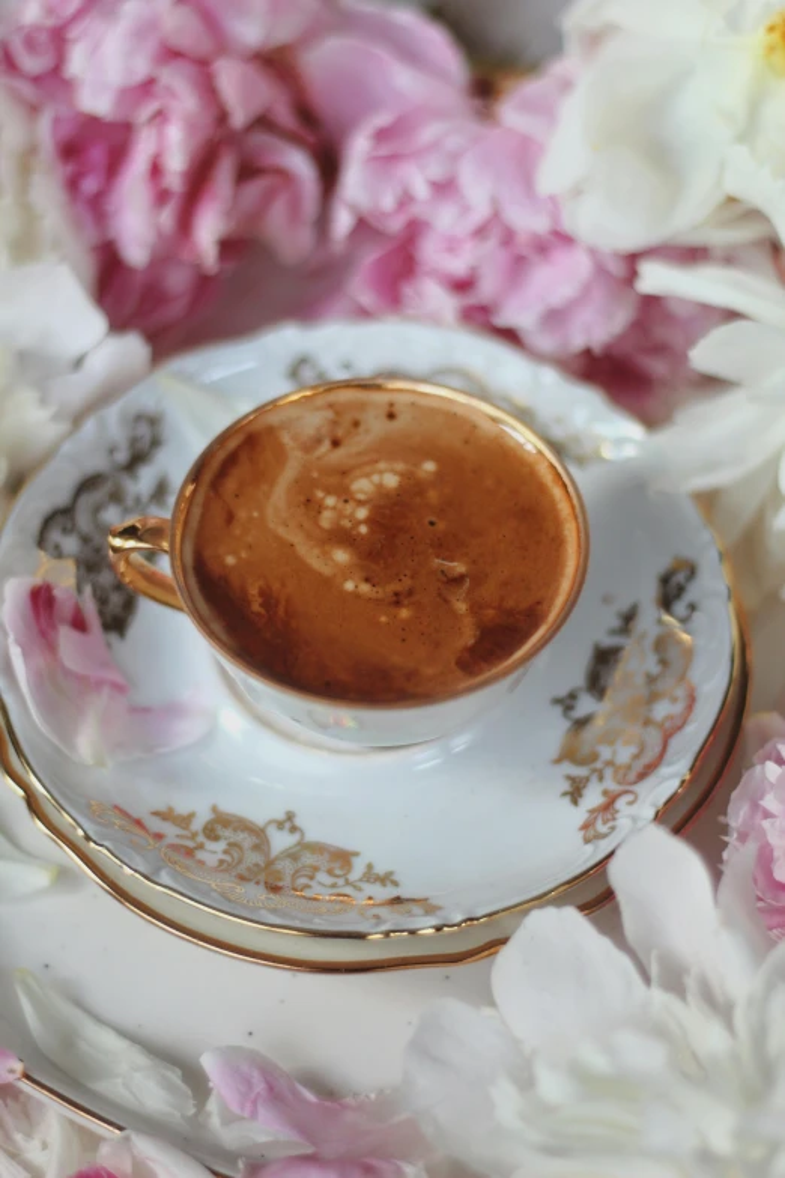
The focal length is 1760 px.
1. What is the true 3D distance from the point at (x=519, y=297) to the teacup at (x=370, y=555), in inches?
Just about 2.7 inches.
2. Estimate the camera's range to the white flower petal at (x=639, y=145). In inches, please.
That's 12.8 inches.
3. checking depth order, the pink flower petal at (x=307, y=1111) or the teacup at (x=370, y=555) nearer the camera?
The pink flower petal, by the look of it.
